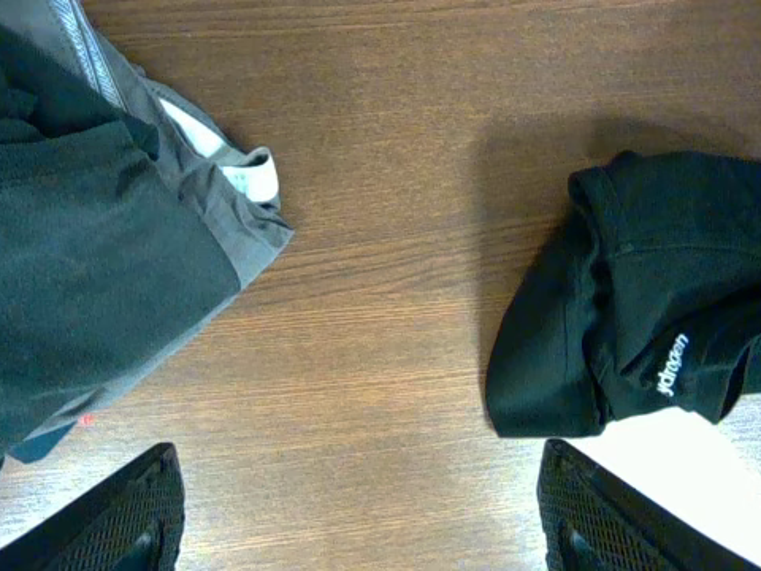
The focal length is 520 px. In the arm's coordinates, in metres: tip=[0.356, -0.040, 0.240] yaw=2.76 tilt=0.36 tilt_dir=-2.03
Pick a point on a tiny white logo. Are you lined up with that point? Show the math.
Tiny white logo: at (674, 362)
Where the gripper would land: (351, 300)
Gap right in the picture ~ 0.192 m
Gap up in the picture ~ -0.028 m
Picture right, in the arm's axes = (cos(yaw), sin(yaw)) = (cos(2.76), sin(2.76)) = (-0.928, 0.372)
Picture up, in the arm's axes = (-sin(yaw), cos(yaw)) = (-0.372, -0.928)
Move = gap right * picture right + gap up * picture up = 0.192 * (-0.928, 0.372) + (-0.028) * (-0.372, -0.928) = (-0.168, 0.097) m
New position = tip + move = (0.356, -0.040) + (-0.168, 0.097) = (0.188, 0.057) m
Distance to move = sqrt((-0.168)**2 + 0.097**2) = 0.194 m
Lined up (within 0.02 m)? 0.194 >= 0.02, so no
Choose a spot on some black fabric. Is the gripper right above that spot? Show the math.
Black fabric: at (692, 302)
Where the gripper would land: (351, 300)
Gap right in the picture ~ 0.195 m
Gap up in the picture ~ 0.008 m
Picture right, in the arm's axes = (cos(yaw), sin(yaw)) = (cos(2.76), sin(2.76)) = (-0.928, 0.372)
Picture up, in the arm's axes = (-sin(yaw), cos(yaw)) = (-0.372, -0.928)
Move = gap right * picture right + gap up * picture up = 0.195 * (-0.928, 0.372) + 0.008 * (-0.372, -0.928) = (-0.184, 0.065) m
New position = tip + move = (0.356, -0.040) + (-0.184, 0.065) = (0.172, 0.025) m
Distance to move = sqrt((-0.184)**2 + 0.065**2) = 0.195 m
Lined up (within 0.02 m)? 0.195 >= 0.02, so no
